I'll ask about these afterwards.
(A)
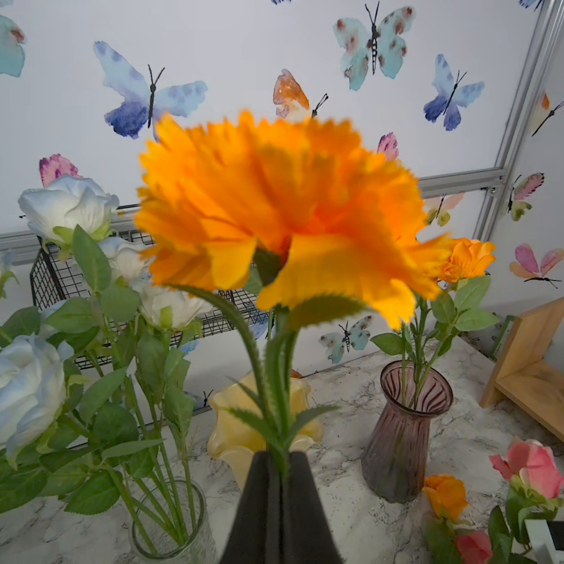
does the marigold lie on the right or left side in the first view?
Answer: Right
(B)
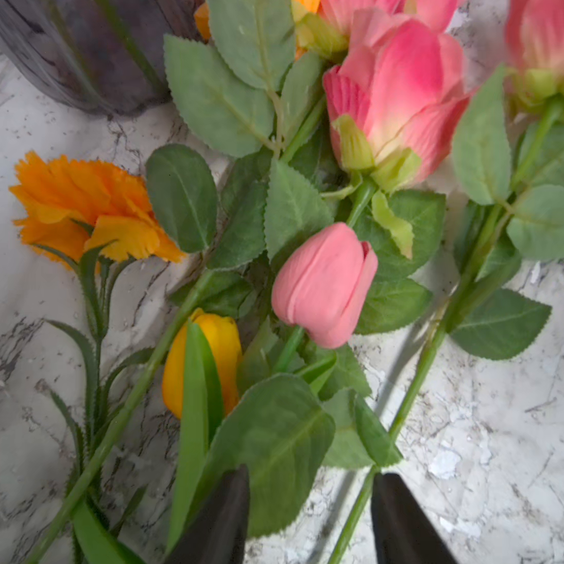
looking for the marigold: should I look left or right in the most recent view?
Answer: Left
